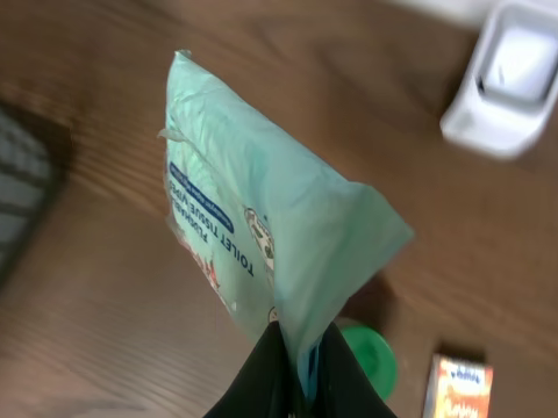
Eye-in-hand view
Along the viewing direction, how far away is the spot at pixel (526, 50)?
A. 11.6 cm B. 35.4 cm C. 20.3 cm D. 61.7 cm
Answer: B
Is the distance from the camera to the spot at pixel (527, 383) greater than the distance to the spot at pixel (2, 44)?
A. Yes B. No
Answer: B
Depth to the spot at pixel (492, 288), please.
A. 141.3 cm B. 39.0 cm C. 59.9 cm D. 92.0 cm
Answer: B
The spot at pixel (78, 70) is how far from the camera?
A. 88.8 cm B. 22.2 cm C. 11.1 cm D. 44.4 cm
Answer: D
